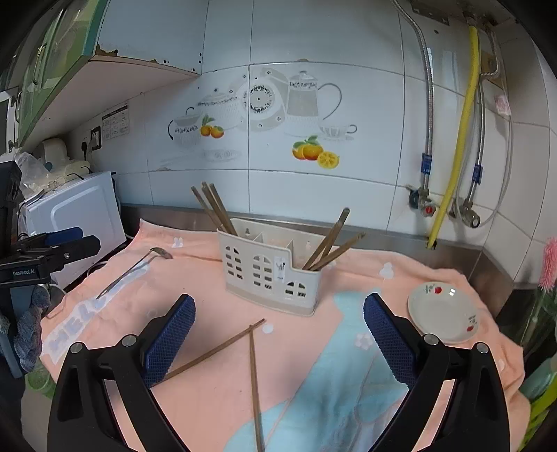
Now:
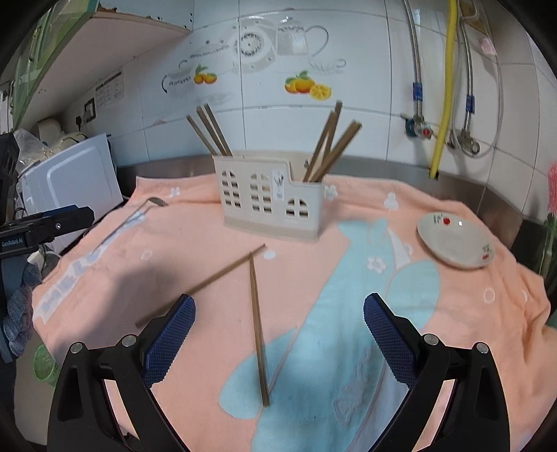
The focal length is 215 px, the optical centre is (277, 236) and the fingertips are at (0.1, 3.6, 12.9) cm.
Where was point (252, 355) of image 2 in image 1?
[250, 420]
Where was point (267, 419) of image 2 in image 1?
out of view
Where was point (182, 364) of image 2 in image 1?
[189, 425]
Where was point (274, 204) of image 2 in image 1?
[274, 283]
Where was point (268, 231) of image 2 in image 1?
[267, 304]
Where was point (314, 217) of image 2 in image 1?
[311, 297]
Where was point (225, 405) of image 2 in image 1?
out of view
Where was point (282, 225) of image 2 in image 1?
[280, 301]
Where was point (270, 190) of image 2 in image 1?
[272, 272]
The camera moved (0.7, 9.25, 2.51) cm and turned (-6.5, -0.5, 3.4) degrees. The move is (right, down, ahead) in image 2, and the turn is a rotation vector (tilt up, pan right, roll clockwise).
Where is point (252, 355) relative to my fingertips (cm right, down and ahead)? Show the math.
Same point in image 1: (250, 420)
Lens distortion: too large to triangulate
Depth by eye ≈ 20.4 cm
Right of the camera ≈ -2.7 cm
Down from the camera ≈ 12.8 cm
Offset = (right, down, depth) - fingertips = (-2.7, 12.8, 20.4) - (0.1, 3.6, 12.9) = (-2.8, 9.2, 7.5) cm
Would the fingertips close on that exact spot? no
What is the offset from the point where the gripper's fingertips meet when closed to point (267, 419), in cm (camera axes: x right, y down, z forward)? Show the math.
Same point in image 1: out of view, so can't triangulate
Depth by eye ≈ 14.3 cm
Right of the camera ≈ -0.9 cm
Down from the camera ≈ 16.9 cm
Offset = (right, down, depth) - fingertips = (-0.9, 16.9, 14.3) - (0.1, 3.6, 12.9) = (-1.0, 13.3, 1.4) cm
Would the fingertips close on that exact spot? no
